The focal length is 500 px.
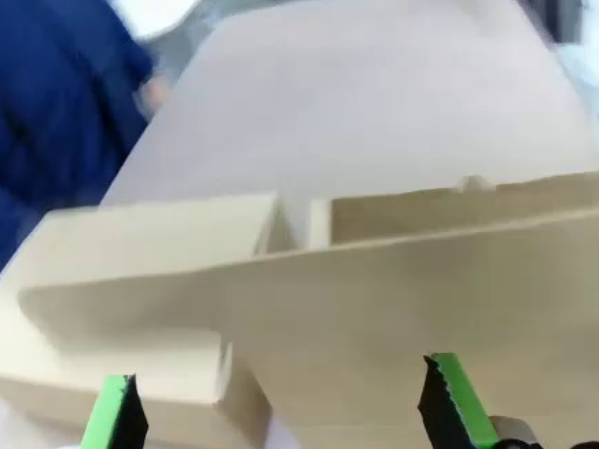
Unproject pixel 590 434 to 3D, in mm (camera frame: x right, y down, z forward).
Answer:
(158, 108, 218)

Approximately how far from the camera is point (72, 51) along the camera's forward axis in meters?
0.569

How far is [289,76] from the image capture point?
0.710 meters

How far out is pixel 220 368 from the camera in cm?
27.8

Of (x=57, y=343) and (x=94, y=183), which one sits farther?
(x=94, y=183)

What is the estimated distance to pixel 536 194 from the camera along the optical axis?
345 mm

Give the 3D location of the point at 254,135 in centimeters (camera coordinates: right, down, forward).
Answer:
(-5.5, -11.2, 61.5)

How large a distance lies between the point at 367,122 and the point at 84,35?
1.244 ft

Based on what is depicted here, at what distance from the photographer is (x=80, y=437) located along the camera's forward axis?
1.157ft

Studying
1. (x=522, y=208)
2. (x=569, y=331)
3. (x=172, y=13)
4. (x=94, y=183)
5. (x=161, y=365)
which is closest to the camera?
(x=569, y=331)

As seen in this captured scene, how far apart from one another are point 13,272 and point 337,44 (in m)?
0.582

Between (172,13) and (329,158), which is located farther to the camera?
(172,13)

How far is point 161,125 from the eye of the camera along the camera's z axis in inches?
27.48

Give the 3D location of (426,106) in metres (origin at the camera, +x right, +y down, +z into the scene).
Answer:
(0.153, -0.142, 0.575)

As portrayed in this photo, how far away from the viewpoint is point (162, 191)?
0.576 metres

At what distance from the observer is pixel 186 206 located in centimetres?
39.6

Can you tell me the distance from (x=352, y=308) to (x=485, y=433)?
0.255 ft

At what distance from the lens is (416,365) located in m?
0.194

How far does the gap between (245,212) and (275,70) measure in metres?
0.426

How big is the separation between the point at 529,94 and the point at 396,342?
1.600 feet

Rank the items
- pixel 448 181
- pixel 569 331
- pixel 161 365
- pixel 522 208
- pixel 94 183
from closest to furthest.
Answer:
pixel 569 331, pixel 161 365, pixel 522 208, pixel 448 181, pixel 94 183

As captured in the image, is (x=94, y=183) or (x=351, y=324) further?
(x=94, y=183)

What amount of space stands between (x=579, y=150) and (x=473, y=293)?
0.401 metres
